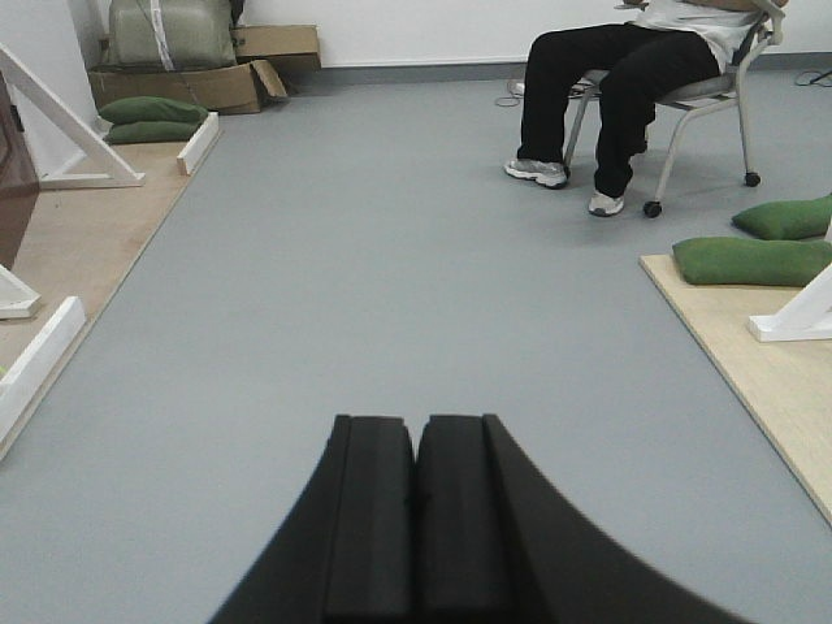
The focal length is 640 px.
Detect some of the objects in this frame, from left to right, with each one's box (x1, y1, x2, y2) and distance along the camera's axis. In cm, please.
white wooden support frame: [0, 43, 146, 190]; 257.3 cm
white wooden support frame: [0, 296, 86, 459]; 145.3 cm
cardboard box: [88, 26, 320, 114]; 344.4 cm
green sandbag: [99, 96, 209, 125]; 301.9 cm
green sandbag: [105, 121, 199, 144]; 304.0 cm
gray office chair: [564, 0, 785, 218]; 224.8 cm
wooden board: [641, 255, 832, 524]; 147.4 cm
green sandbag: [673, 237, 832, 287]; 184.4 cm
green sandbag: [732, 195, 832, 240]; 208.4 cm
white wooden support frame: [748, 264, 832, 342]; 158.3 cm
black cable: [794, 70, 832, 87]; 389.2 cm

